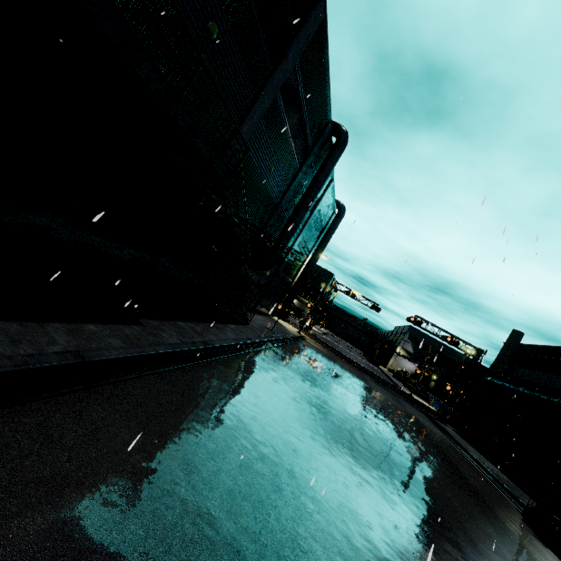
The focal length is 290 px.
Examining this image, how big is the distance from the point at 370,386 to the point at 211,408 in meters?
24.5

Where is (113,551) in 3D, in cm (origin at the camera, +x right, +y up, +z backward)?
(-163, -265, -286)

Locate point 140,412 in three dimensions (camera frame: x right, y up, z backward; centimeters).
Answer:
(-243, -229, -504)

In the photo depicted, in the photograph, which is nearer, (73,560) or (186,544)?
(73,560)

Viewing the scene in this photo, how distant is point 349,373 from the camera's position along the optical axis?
1078 inches

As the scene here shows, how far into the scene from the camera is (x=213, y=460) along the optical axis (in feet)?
16.3

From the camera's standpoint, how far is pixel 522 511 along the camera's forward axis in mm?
14252

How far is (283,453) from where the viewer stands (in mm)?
6534

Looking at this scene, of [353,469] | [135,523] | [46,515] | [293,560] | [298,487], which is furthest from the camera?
[353,469]

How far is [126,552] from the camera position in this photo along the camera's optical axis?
9.58ft

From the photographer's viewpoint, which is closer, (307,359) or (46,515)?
(46,515)

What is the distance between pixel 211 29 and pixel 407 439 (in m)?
19.0

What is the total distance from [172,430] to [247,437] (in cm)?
185

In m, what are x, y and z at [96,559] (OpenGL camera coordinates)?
(-1.71, -2.60, -2.72)

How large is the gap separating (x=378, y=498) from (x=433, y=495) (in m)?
3.87

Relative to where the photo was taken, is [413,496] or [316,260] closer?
[413,496]

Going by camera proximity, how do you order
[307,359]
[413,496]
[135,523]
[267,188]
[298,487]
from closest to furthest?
[135,523]
[298,487]
[413,496]
[267,188]
[307,359]

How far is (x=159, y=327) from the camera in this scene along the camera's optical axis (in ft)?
28.9

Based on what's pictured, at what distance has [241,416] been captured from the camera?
7.04 metres

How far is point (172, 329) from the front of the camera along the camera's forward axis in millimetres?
9297

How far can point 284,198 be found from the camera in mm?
19992

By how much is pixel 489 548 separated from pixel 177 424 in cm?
932

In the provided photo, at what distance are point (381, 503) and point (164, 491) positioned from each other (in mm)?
5603
